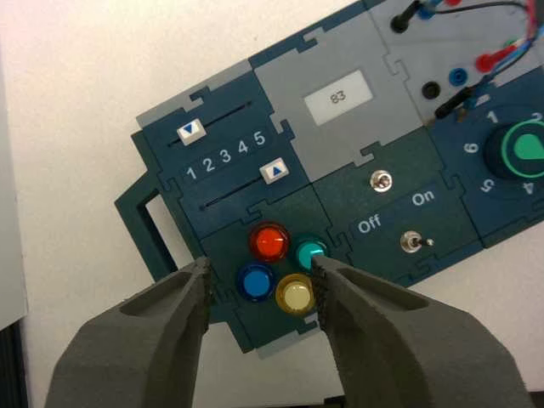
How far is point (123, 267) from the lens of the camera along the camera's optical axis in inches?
14.60

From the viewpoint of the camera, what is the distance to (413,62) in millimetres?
294

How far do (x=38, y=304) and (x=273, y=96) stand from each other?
1.061 ft

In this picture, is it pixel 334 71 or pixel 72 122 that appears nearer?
pixel 334 71

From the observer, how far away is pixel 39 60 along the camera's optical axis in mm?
358

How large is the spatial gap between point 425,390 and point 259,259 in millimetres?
222

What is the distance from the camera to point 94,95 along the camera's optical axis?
1.191 ft

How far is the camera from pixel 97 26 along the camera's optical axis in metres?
0.361

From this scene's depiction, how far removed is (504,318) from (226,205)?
0.309m

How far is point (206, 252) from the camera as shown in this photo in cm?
28.9

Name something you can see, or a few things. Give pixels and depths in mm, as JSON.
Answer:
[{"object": "green knob", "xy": [531, 151], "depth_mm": 281}, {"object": "wider white knob", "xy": [191, 130], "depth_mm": 269}]

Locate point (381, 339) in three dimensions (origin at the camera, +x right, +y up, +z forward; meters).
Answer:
(0.025, -0.031, 0.087)

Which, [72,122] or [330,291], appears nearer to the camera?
[330,291]

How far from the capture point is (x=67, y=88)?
36.1 centimetres

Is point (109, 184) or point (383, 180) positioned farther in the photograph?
point (109, 184)

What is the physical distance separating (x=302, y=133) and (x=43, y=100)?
0.898 feet

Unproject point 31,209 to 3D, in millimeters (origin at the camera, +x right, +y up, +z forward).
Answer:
(-253, -6, 363)

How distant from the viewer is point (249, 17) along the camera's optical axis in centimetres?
37.1
